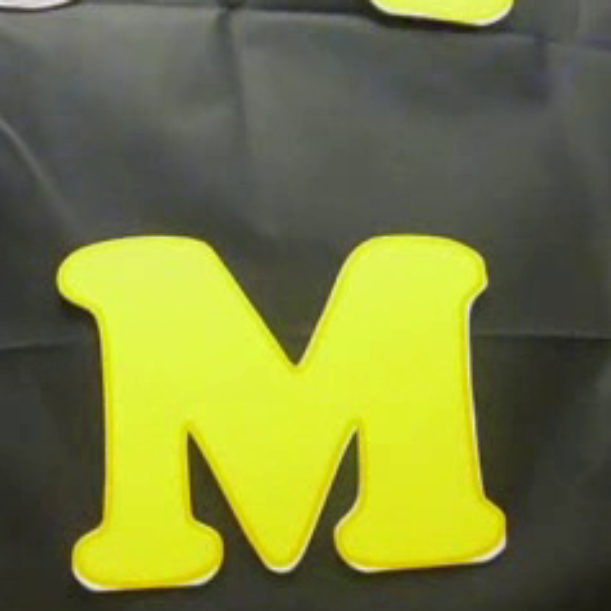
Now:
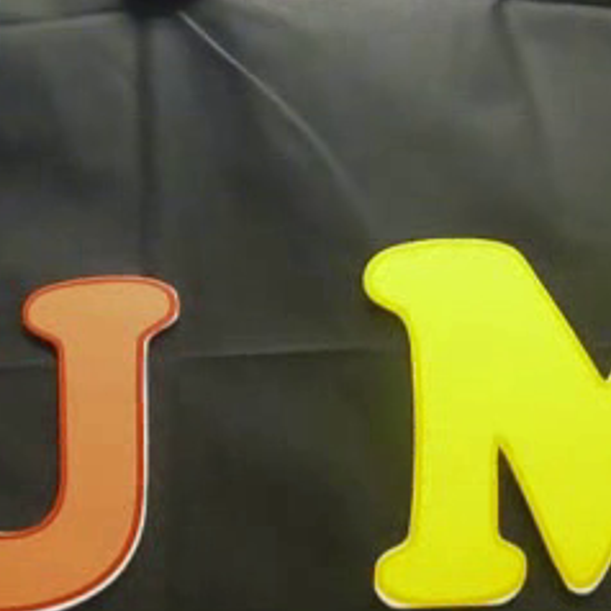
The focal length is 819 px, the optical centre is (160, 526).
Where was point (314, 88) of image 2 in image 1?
[29, 100]
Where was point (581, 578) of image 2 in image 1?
[280, 558]
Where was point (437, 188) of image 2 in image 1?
[137, 190]
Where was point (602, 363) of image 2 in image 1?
[292, 349]
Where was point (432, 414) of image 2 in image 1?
[122, 404]
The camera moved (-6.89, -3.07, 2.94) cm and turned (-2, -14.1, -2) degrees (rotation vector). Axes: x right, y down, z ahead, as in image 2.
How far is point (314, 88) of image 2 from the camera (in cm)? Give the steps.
Match in image 1: (29, 100)
Lens distortion: too large to triangulate
Depth ≈ 56.1 cm
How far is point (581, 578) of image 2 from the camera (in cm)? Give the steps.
Match in image 1: (280, 558)
Lens distortion: too large to triangulate
Depth ≈ 51.9 cm
